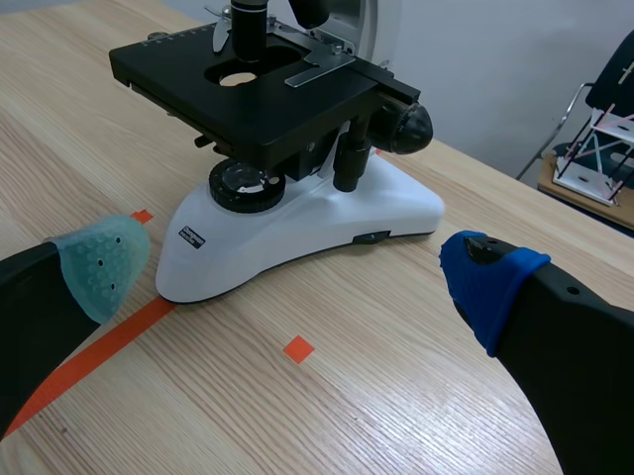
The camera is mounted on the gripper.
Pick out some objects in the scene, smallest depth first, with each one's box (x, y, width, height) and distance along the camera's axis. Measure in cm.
1. white and black microscope: [110, 0, 334, 303]; 22.0 cm
2. orange tape strip: [5, 210, 171, 226]; 28.7 cm
3. orange square sticker: [283, 335, 31, 29]; 32.6 cm

